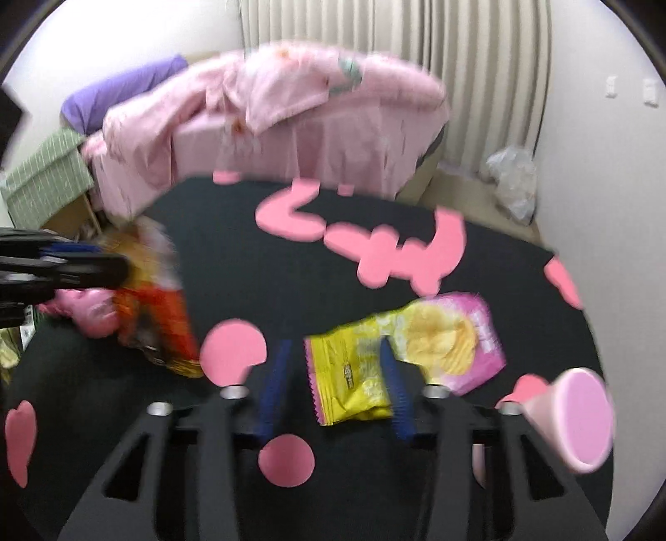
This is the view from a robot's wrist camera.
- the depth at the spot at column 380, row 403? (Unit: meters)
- 0.108 m
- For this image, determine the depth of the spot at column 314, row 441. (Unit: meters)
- 0.109 m
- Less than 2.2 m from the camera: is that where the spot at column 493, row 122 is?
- yes
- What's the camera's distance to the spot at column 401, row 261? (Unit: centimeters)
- 20.3 cm
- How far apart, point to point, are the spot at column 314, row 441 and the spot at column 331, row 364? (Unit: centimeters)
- 4.1 cm
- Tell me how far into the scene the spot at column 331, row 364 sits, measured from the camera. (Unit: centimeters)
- 11.9 cm
